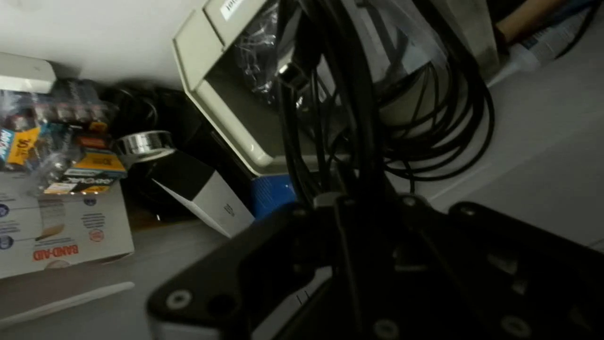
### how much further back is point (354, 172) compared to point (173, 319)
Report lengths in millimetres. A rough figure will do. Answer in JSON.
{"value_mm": 83}

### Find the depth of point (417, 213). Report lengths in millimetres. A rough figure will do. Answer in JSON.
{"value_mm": 120}

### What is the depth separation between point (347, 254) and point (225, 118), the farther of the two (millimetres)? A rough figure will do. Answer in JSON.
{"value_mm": 221}

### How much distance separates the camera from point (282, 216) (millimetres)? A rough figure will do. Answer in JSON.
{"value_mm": 114}

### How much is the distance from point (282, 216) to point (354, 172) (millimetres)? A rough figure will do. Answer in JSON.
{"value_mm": 54}

